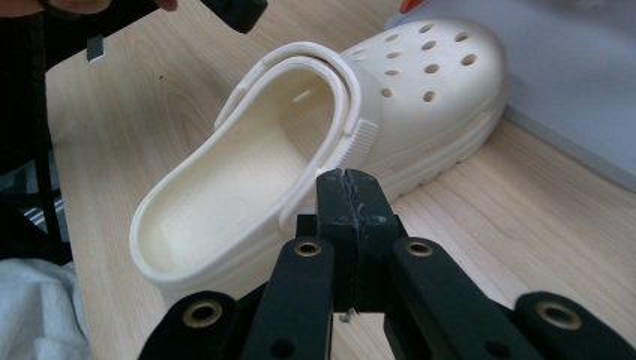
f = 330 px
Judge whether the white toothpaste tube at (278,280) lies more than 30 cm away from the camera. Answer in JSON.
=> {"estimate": null}
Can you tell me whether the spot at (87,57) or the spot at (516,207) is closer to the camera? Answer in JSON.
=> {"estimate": "spot at (516,207)"}
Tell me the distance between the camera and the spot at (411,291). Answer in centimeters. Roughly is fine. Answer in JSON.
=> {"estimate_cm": 6}
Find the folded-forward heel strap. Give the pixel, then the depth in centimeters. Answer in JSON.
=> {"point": [341, 96], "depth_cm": 14}
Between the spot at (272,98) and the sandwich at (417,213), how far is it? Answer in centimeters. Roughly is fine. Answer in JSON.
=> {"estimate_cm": null}
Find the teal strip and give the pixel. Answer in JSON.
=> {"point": null}
